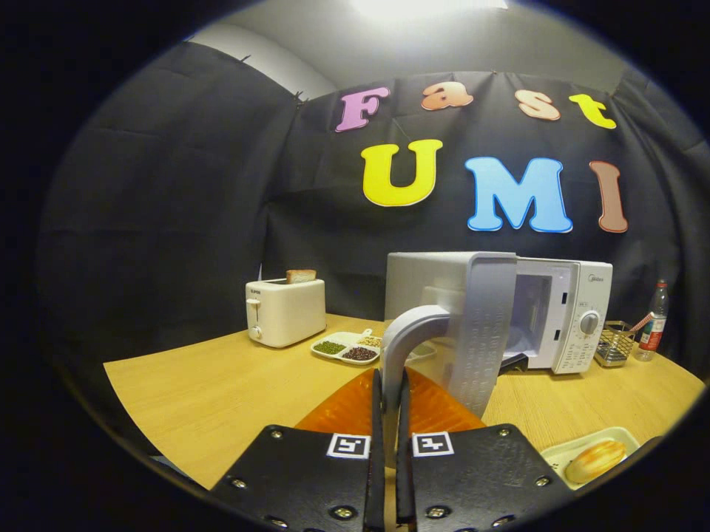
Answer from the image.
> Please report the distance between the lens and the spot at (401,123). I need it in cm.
The camera is 80.2 centimeters from the spot at (401,123).
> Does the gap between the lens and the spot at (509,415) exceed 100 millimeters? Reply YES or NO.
YES
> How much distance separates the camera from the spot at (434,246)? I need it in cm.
The camera is 72.4 centimeters from the spot at (434,246).
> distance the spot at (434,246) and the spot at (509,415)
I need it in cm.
They're about 59.5 centimeters apart.
